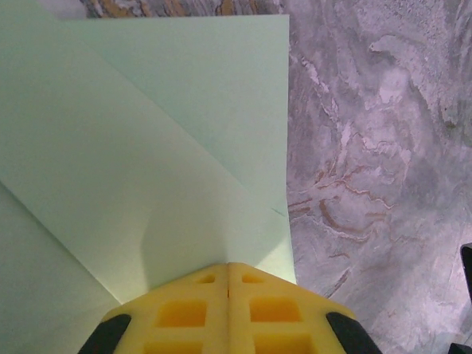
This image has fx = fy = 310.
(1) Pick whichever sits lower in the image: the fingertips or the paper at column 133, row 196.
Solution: The fingertips are lower in the image.
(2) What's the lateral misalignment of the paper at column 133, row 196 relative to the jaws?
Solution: 0.021 metres left to line up with the paper at column 133, row 196.
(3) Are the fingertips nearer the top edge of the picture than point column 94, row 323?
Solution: Yes.
